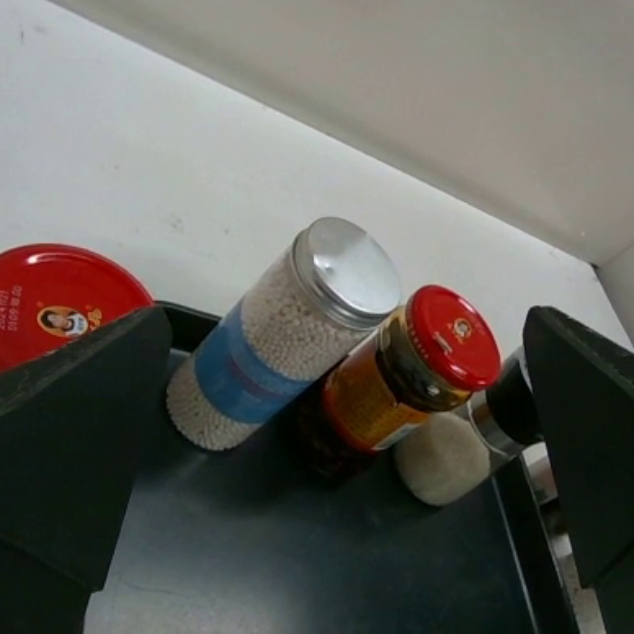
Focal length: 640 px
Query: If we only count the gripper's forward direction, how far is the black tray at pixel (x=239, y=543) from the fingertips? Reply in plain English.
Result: It's 0.6 inches.
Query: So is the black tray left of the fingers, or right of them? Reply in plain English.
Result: Should be left.
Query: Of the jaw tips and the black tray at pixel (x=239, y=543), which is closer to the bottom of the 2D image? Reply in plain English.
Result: The black tray at pixel (x=239, y=543) is closer to the bottom edge than the jaw tips.
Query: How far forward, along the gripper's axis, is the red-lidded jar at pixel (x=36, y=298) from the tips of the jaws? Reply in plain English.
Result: About 1.5 inches, forward only.
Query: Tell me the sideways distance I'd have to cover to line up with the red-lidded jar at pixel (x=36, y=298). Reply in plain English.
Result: Best guess: 4.0 inches left.
